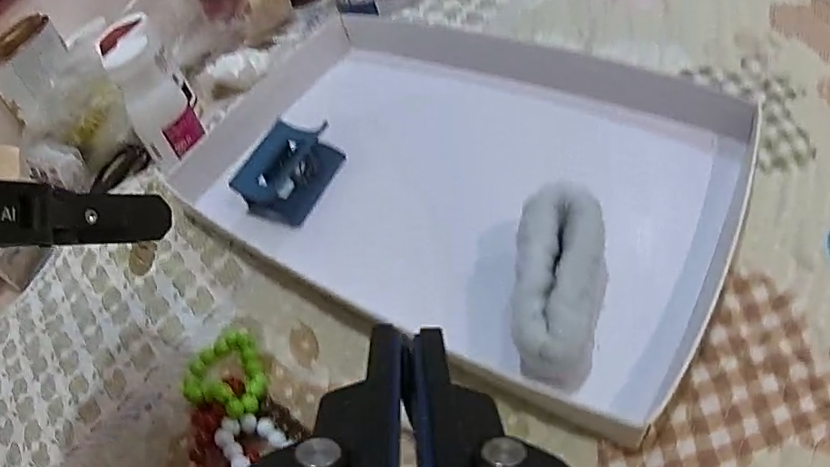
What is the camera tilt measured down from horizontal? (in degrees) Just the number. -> 50
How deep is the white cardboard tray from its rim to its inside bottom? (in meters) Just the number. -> 0.025
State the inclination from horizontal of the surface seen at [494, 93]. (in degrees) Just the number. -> 2
